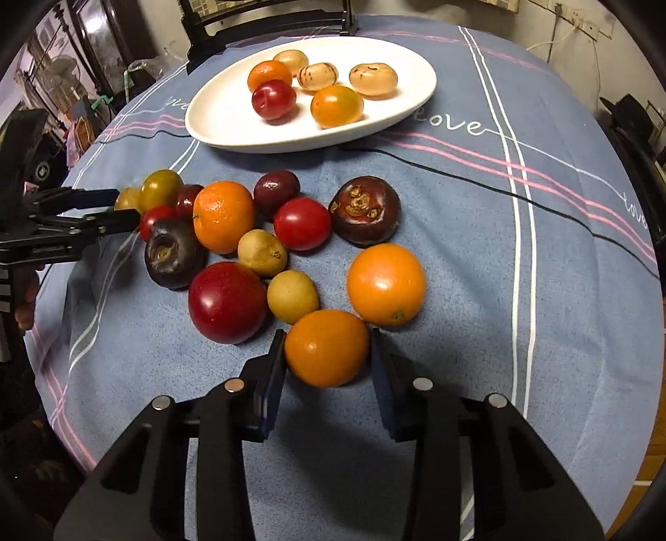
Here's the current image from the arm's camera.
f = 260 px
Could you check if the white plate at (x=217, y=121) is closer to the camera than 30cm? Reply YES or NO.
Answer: YES
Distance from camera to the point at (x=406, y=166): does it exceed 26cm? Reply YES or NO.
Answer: NO
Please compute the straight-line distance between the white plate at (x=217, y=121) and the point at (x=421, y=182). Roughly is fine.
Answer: about 21cm
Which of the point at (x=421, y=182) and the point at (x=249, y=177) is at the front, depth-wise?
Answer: the point at (x=421, y=182)
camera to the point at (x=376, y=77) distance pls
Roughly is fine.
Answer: about 18cm
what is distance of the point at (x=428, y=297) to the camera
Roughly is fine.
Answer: about 13cm
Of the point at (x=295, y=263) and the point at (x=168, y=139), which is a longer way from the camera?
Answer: the point at (x=168, y=139)
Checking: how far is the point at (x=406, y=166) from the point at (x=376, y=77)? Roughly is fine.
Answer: about 10cm
